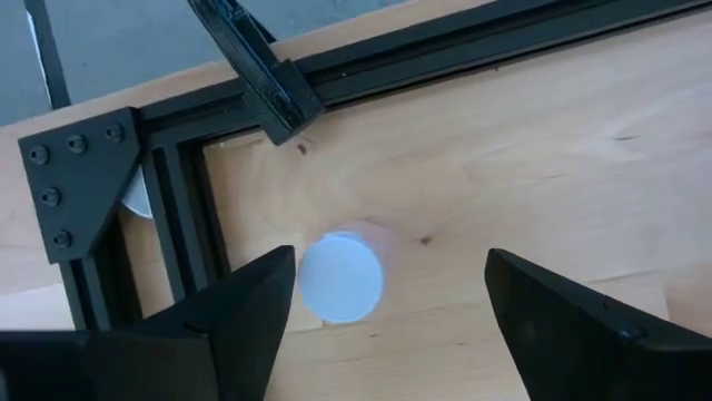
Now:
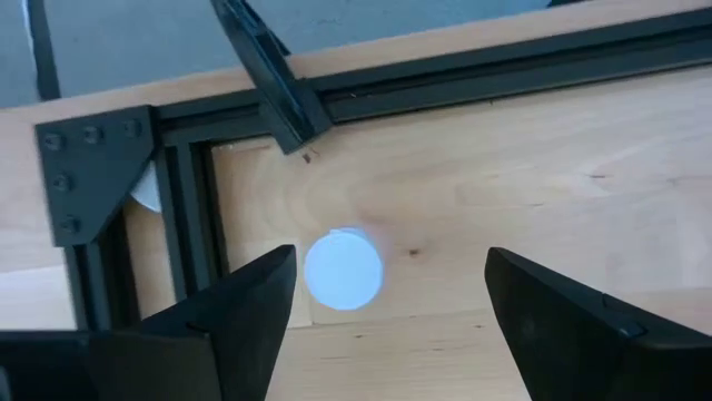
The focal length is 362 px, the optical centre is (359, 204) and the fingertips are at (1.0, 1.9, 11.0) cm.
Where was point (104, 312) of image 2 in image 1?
[104, 327]
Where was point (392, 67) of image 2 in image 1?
[380, 39]
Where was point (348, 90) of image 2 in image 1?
[336, 70]
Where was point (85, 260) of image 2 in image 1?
[82, 275]
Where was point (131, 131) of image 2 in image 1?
[115, 137]
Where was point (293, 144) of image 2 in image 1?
[283, 134]
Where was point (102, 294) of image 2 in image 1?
[102, 309]
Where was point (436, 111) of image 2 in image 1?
[436, 84]
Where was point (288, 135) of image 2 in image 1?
[277, 125]
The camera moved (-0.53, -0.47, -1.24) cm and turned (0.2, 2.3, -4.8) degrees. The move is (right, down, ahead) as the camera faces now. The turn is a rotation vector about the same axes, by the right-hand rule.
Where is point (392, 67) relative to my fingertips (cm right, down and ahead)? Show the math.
In image 1: (380, 39)
Lens distortion: small
With the camera's turn undone = (380, 39) rotated by (-0.2, -2.3, 4.8) degrees = (379, 43)
Disparity in y = 43 - 67 = -24 px
Pixels from centre = 43 - 204 = -161 px
Depth = (focal length * move down - pixels from centre * move ahead) / disparity = (362 * (-0.47) - (-161) * (-1.24)) / (-24) = (-170.14 - 199.64) / (-24) = -369.78 / (-24) = 15.4 cm
Right of the camera = (x - centre x) * depth / focal length = (392 - 359) * 15.4 / 362 = 1.4 cm
Down from the camera = (y - centre y) * depth / focal length = (67 - 204) * 15.4 / 362 = -5.8 cm
Offset = (right, down, depth) - fingertips = (1.4, -5.8, 15.4) - (1.0, 1.9, 11.0) = (0.4, -7.7, 4.4) cm
Would closing now pinch that exact spot? no
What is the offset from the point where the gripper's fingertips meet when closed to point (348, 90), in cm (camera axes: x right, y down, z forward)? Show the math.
In image 1: (336, 70)
Lens distortion: small
With the camera's turn undone = (336, 70) rotated by (-0.2, -2.3, 4.8) degrees = (333, 69)
Disparity in y = 69 - 90 = -21 px
Pixels from centre = 69 - 204 = -135 px
Depth = (focal length * move down - pixels from centre * move ahead) / disparity = (362 * (-0.47) - (-135) * (-1.24)) / (-21) = (-170.14 - 167.4) / (-21) = -337.54 / (-21) = 16.1 cm
Right of the camera = (x - centre x) * depth / focal length = (348 - 359) * 16.1 / 362 = -0.5 cm
Down from the camera = (y - centre y) * depth / focal length = (90 - 204) * 16.1 / 362 = -5.1 cm
Offset = (right, down, depth) - fingertips = (-0.5, -5.1, 16.1) - (1.0, 1.9, 11.0) = (-1.5, -7.0, 5.1) cm
Would closing now pinch that exact spot? no
